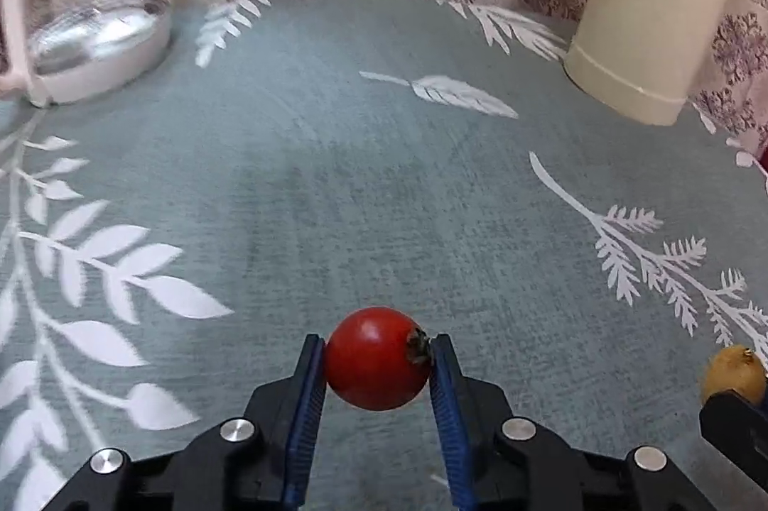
The small red tomato: how wide in cm?
2.8 cm
